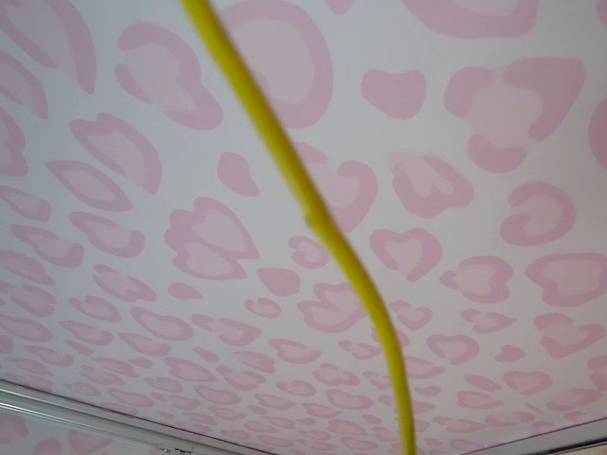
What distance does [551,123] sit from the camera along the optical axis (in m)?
0.218

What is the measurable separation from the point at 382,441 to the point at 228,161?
0.575 m

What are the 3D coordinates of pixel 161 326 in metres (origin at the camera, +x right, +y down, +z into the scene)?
(-0.166, 0.118, 0.558)

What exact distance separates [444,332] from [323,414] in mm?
332

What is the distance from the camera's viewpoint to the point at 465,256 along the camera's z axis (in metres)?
0.314

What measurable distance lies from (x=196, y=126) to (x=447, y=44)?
0.177 m

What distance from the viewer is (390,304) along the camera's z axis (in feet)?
1.293

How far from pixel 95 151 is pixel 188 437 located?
0.668 metres

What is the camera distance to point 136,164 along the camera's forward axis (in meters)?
0.361

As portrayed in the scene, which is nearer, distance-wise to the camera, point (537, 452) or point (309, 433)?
point (537, 452)

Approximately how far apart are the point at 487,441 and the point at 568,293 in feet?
1.305

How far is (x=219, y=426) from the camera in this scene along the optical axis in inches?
31.85

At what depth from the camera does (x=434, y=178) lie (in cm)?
27.3

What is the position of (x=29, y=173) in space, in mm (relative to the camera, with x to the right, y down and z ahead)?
(-212, -36, 409)

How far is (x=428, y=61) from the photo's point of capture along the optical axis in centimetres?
22.3

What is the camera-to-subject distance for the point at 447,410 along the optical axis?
1.755ft

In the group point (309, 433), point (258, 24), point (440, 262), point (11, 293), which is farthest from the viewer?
point (309, 433)

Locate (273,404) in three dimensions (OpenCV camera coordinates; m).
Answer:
(-0.045, 0.269, 0.669)

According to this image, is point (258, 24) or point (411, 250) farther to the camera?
point (411, 250)

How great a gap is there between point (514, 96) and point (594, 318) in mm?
230

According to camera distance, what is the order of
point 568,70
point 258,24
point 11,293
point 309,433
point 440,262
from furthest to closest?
1. point 309,433
2. point 11,293
3. point 440,262
4. point 258,24
5. point 568,70

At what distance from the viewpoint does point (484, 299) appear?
34.6 centimetres

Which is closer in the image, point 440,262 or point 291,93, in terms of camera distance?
point 291,93
